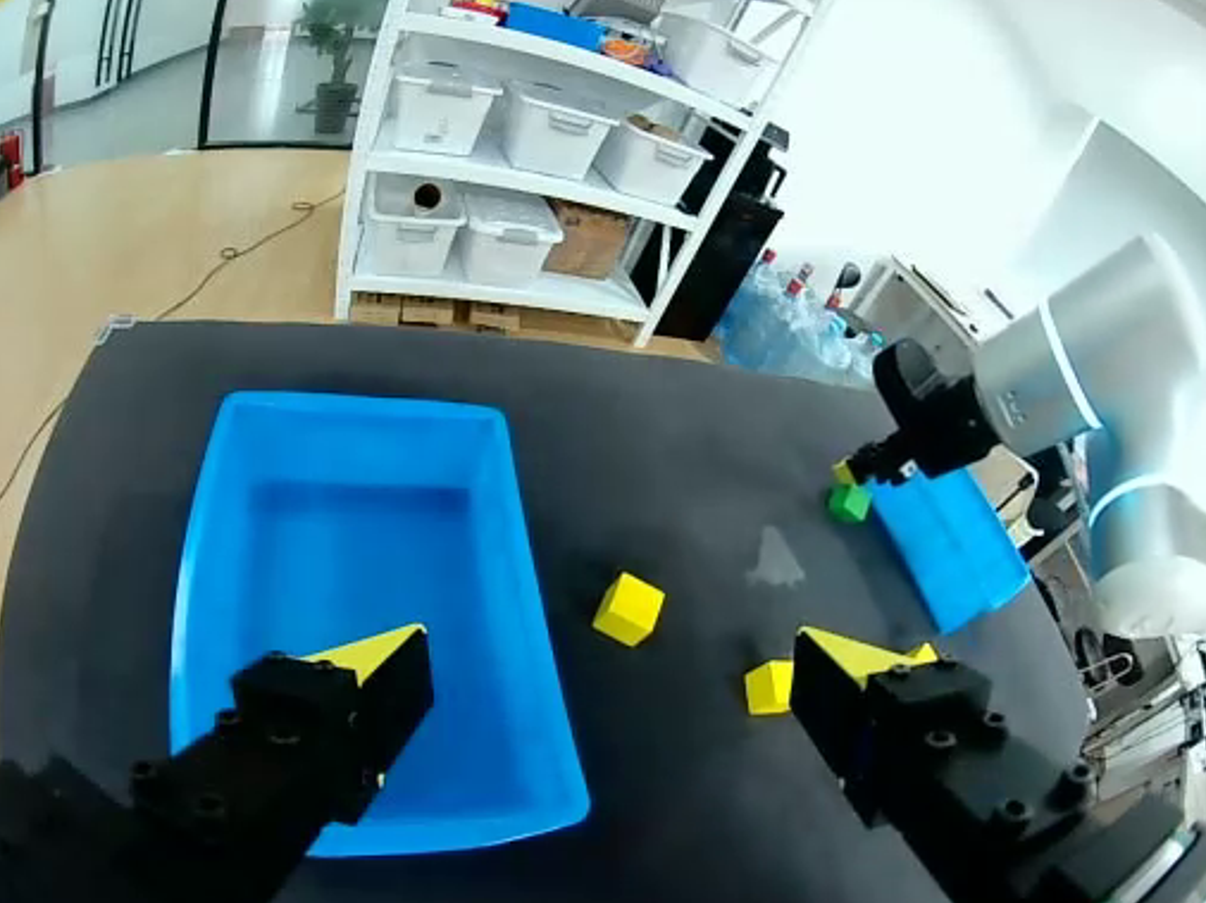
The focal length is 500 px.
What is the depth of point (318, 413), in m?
0.245
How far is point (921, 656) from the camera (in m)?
0.349
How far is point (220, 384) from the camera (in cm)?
29.0
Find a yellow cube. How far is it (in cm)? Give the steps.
Position in the image: (630, 606)
Opposite edges: (615, 639), (644, 581)
Apparent size = sqrt((644 - 615)^2 + (639 - 581)^2) = 65 px
Real size: about 4.0 cm
Depth = focal length * real size / apparent size = 500 * 4.0 / 65 = 30.8 cm
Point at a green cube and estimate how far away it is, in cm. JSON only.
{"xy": [849, 499], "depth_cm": 46.9}
